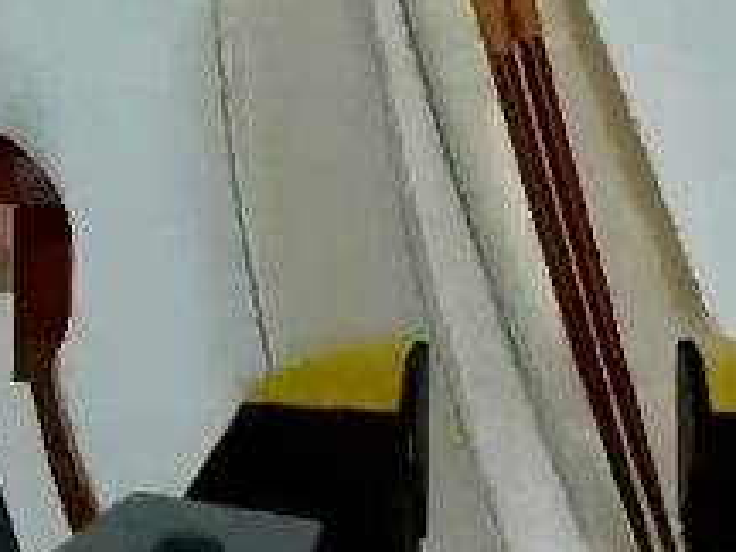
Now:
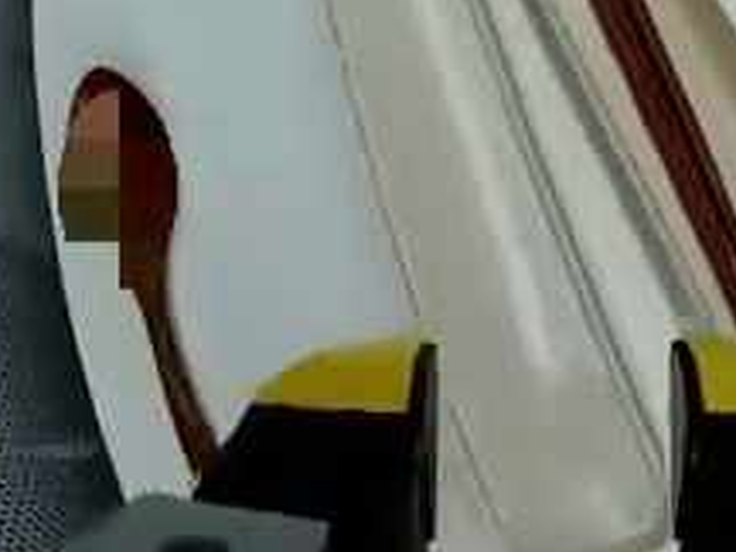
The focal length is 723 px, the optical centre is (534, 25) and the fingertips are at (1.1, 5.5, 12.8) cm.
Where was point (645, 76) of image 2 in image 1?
[546, 191]
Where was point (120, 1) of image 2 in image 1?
[24, 46]
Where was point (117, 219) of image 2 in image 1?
[11, 282]
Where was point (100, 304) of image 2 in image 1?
out of view
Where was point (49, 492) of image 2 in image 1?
out of view
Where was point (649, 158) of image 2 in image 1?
[537, 277]
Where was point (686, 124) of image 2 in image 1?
[583, 247]
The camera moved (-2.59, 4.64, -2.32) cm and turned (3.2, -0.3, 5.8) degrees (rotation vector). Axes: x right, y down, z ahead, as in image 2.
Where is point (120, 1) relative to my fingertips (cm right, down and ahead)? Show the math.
In image 1: (24, 46)
Lens distortion: too large to triangulate
Estimated depth: about 24.4 cm
Right of the camera: about -15.9 cm
Down from the camera: about -0.9 cm
From the fingertips = (right, down, depth) - fingertips = (-15.9, -0.9, 24.4) - (1.1, 5.5, 12.8) = (-17.0, -6.4, 11.6) cm
Would closing now pinch that exact spot? no
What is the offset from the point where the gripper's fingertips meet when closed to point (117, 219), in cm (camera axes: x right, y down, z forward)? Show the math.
In image 1: (11, 282)
Lens distortion: too large to triangulate
Estimated depth: about 19.6 cm
Right of the camera: about -13.3 cm
Down from the camera: about 6.2 cm
From the fingertips = (right, down, depth) - fingertips = (-13.3, 6.2, 19.6) - (1.1, 5.5, 12.8) = (-14.4, 0.7, 6.8) cm
Would closing now pinch that exact spot? no
